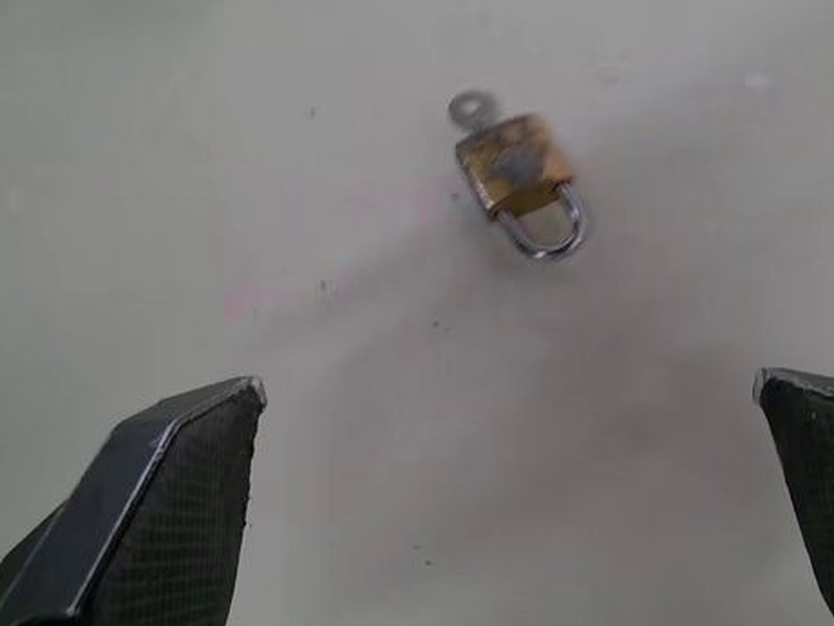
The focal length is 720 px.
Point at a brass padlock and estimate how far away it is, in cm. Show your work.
Position in the image: (518, 172)
Endpoints: (476, 196), (560, 149)
Size in pixels = sqrt((560 - 476)^2 + (196 - 149)^2) = 96 px
True size ≈ 2.3 cm
Depth = focal length * true size / size in pixels = 720 * 2.3 / 96 = 17.2 cm
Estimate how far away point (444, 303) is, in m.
0.165
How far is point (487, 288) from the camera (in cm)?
16.4
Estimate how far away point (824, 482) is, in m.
0.086
